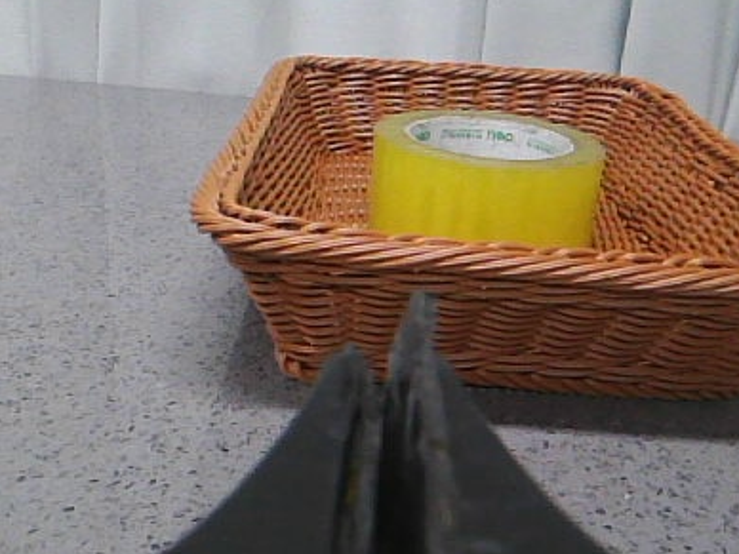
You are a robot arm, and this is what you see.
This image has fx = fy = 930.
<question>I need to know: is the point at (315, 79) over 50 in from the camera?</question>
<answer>no</answer>
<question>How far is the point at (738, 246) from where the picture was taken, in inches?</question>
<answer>roughly 15.7 in</answer>
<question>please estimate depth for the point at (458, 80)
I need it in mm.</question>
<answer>roughly 593 mm</answer>
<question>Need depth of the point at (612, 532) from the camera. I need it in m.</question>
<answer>roughly 0.277 m</answer>
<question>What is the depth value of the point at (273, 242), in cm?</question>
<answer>roughly 28.8 cm</answer>
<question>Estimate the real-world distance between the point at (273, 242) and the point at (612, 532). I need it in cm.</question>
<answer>roughly 13.2 cm</answer>
